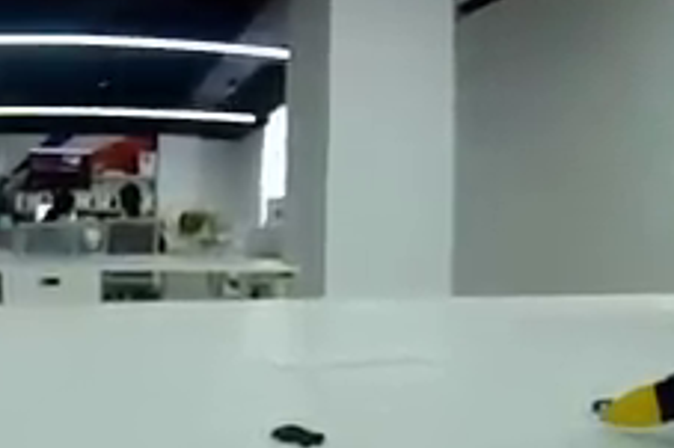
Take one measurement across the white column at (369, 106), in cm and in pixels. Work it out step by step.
True size ~ 88.0 cm
Edges: (289, 106), (452, 106)
Size in the image = 452 - 289 = 163 px
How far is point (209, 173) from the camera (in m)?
5.797
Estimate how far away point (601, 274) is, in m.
2.949
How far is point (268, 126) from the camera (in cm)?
532.3
